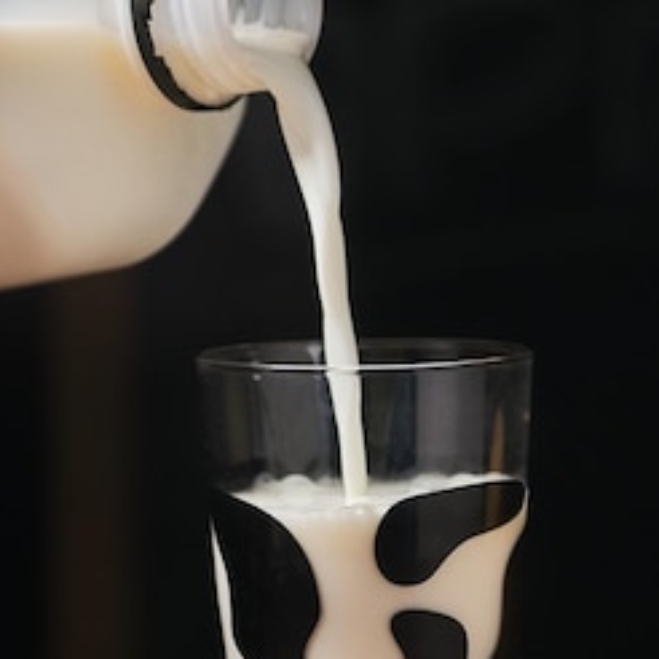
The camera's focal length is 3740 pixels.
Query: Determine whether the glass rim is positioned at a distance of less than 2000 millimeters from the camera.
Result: Yes.
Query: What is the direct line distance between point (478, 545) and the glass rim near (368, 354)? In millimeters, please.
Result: 65 millimeters.
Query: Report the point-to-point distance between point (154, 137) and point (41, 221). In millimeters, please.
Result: 33 millimeters.
